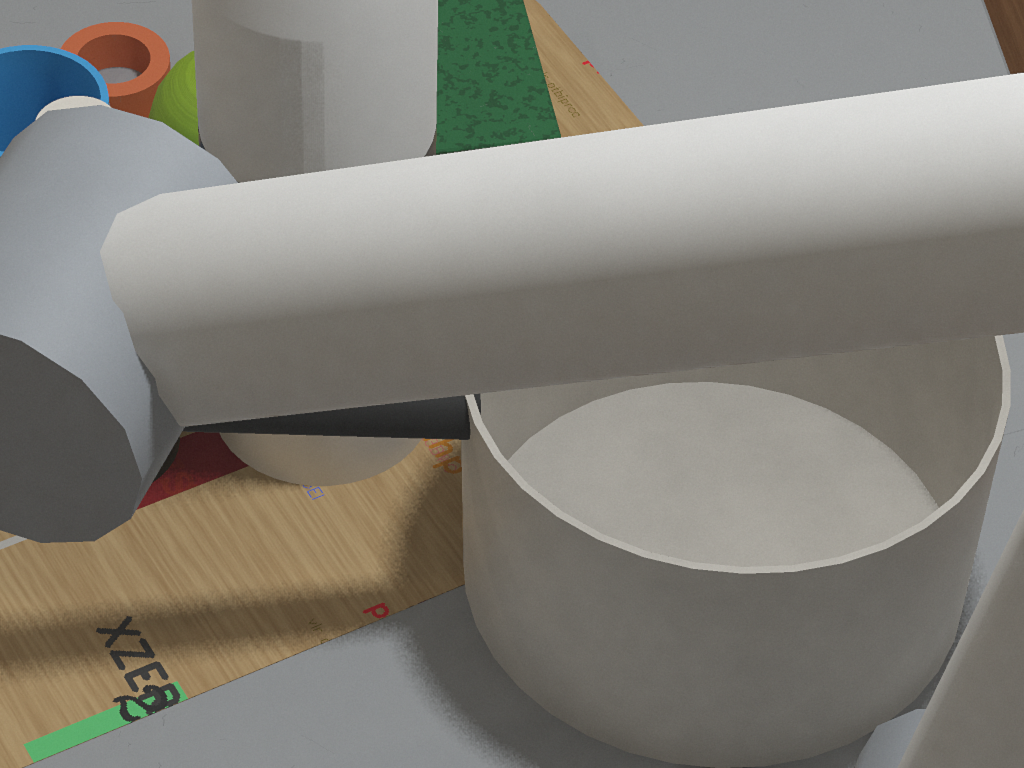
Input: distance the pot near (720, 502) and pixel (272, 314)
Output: 0.47 meters
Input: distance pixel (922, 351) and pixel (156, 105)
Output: 0.34 meters
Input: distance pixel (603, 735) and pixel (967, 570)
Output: 0.15 meters
